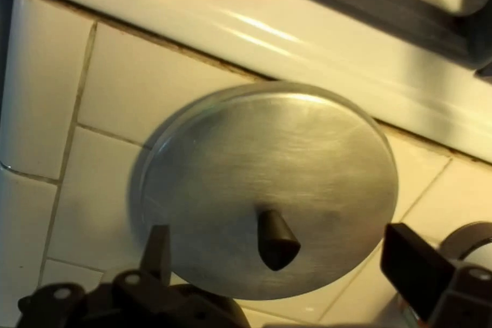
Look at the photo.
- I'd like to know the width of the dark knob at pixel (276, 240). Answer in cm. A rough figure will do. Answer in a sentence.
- The dark knob at pixel (276, 240) is roughly 2 cm across.
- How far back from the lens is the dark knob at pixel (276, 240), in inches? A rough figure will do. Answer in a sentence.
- The dark knob at pixel (276, 240) lies at roughly 8 in from the camera.
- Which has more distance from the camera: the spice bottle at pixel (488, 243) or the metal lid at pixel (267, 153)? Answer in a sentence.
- Out of the metal lid at pixel (267, 153) and the spice bottle at pixel (488, 243), the one further from the camera is the spice bottle.
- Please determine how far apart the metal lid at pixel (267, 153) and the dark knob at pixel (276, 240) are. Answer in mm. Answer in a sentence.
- The metal lid at pixel (267, 153) and the dark knob at pixel (276, 240) are 46 mm apart.
